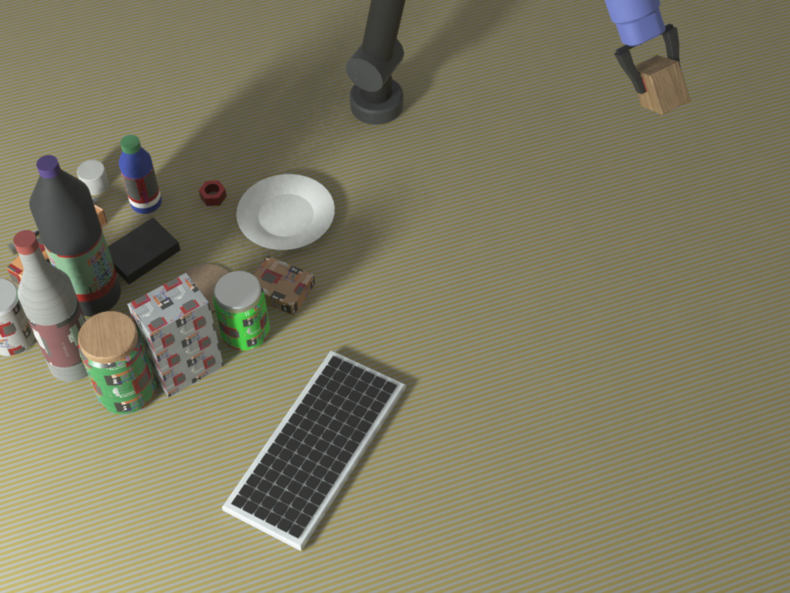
<question>Guess how far the bottle at (74, 236) is from the lens. In feet, please.</question>
<answer>6.1 feet</answer>
<question>The cylinder at (93, 176) is how far from the jar at (241, 310)? In feet, please.</question>
<answer>1.4 feet</answer>
<question>what is distance between the bottle at (74, 236) and the nut at (214, 198)
In feet, please.</question>
<answer>1.1 feet</answer>
